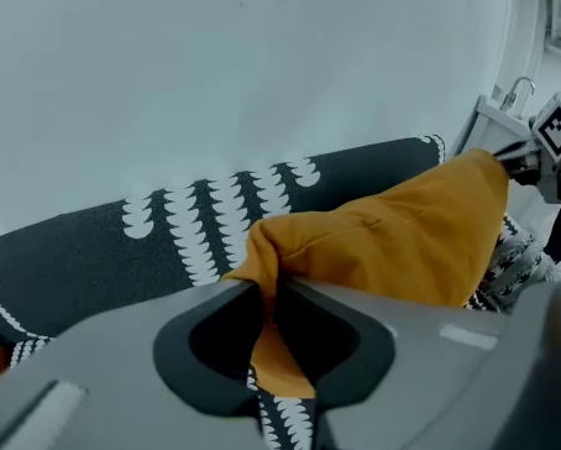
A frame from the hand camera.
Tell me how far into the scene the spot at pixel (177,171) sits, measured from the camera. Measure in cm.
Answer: It's 22.1 centimetres away.
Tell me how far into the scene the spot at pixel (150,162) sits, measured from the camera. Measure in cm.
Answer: It's 19.8 centimetres away.
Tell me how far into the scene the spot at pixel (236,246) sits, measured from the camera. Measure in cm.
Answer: It's 25.5 centimetres away.
